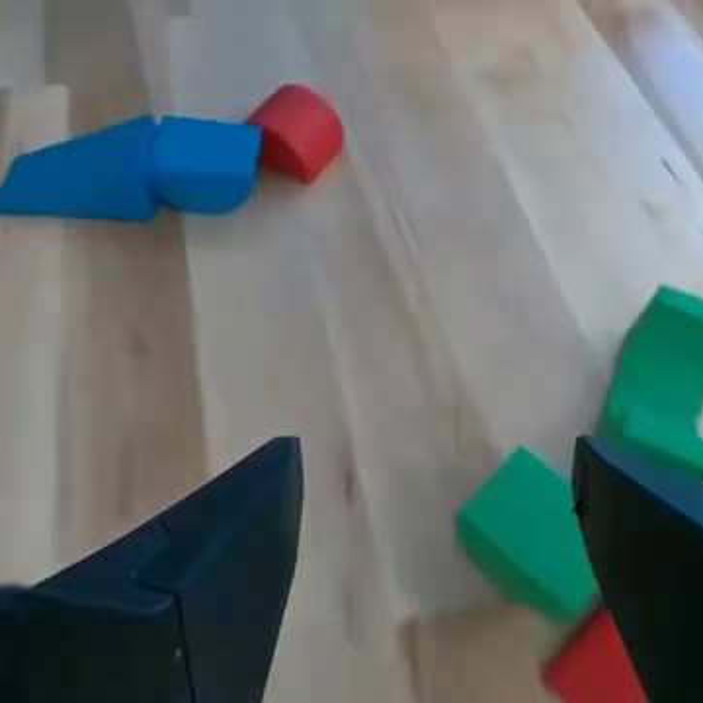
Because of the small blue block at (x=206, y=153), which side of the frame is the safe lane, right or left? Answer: right
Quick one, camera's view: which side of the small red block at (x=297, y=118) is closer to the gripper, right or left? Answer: right
